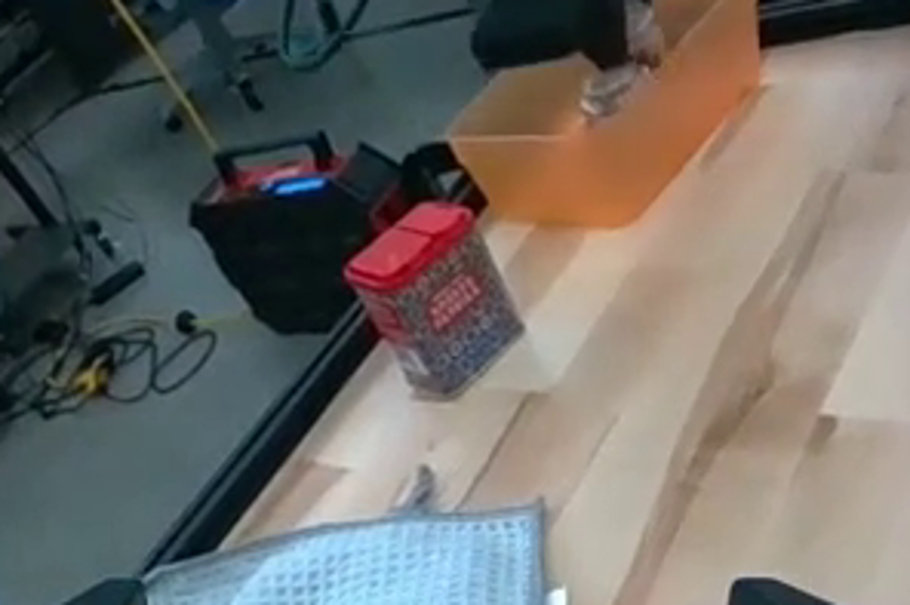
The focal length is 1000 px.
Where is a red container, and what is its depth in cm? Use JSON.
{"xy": [425, 281], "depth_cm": 51.3}
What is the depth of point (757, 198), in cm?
54.6
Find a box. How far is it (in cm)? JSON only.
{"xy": [570, 173], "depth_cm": 58.2}
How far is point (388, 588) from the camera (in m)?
0.428
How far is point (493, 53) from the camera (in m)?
0.541
